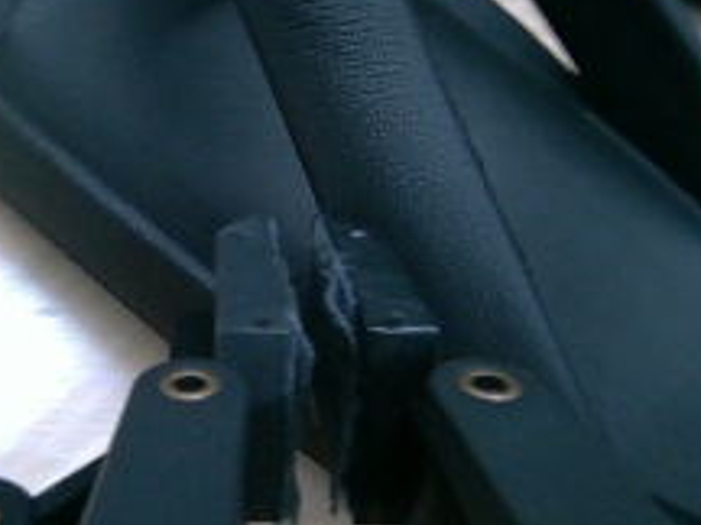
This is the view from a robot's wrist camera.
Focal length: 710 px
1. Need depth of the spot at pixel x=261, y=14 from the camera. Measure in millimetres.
It's 92 millimetres away.
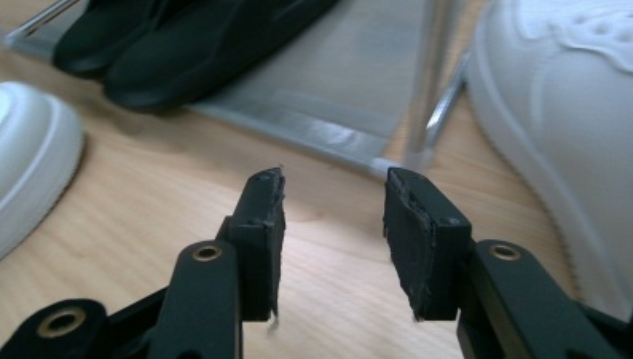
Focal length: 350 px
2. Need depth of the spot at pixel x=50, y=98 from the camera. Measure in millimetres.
It's 245 millimetres away.
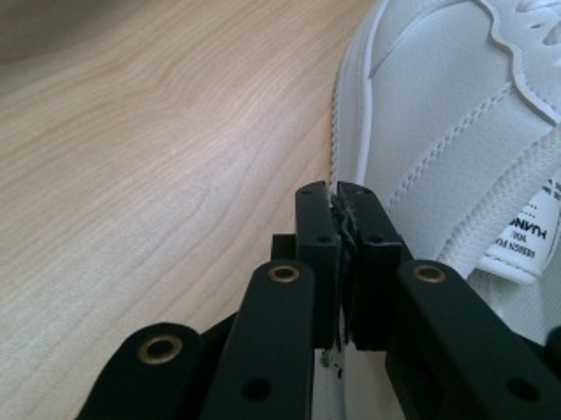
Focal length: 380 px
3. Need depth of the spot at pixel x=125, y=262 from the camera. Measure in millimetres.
It's 137 millimetres away.
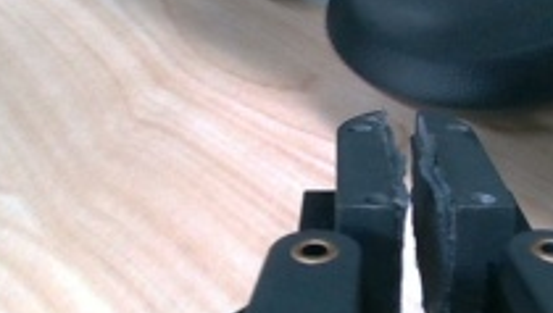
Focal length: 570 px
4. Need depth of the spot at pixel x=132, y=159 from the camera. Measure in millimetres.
It's 204 millimetres away.
